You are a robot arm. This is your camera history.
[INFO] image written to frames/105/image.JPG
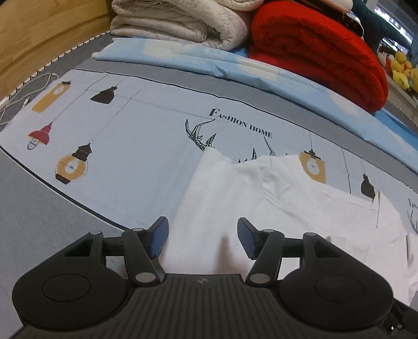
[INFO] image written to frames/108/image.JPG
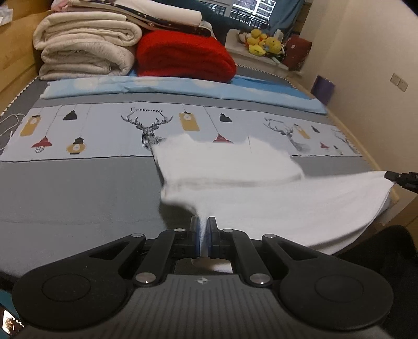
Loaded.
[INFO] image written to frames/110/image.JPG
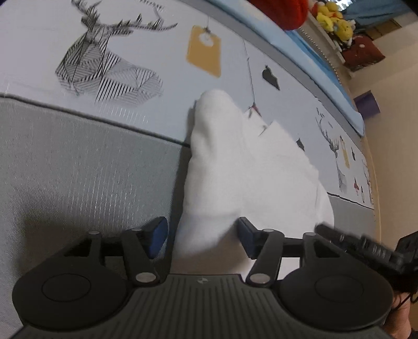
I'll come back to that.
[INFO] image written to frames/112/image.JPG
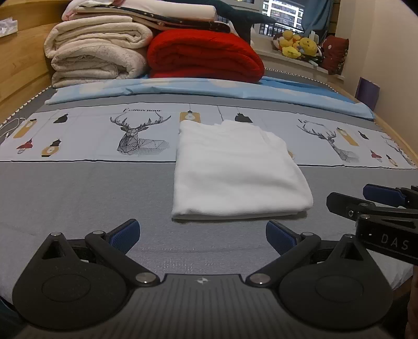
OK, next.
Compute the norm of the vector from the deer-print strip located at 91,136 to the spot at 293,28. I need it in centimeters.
237
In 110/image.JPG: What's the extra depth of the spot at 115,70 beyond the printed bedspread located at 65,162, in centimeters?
4
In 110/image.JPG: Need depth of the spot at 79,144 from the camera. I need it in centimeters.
14
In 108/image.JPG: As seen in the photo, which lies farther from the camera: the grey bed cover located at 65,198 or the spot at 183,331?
grey bed cover located at 65,198
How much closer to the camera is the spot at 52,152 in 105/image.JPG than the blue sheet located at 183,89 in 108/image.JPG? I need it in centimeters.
59
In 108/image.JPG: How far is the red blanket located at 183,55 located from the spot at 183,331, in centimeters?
106
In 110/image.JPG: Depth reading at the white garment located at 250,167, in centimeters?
20
